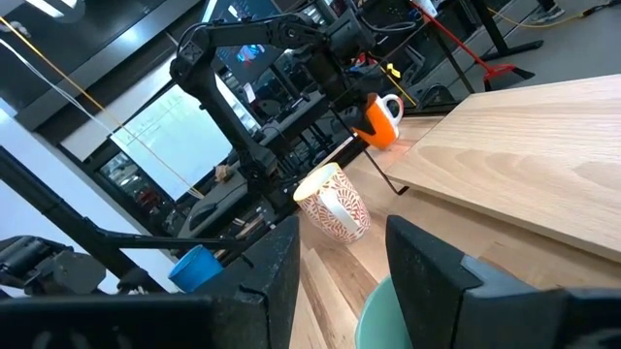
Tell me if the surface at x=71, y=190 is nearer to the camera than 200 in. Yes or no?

yes

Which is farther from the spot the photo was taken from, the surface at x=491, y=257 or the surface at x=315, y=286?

surface at x=315, y=286

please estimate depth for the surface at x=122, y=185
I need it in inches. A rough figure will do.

130

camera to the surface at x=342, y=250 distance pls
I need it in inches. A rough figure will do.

19

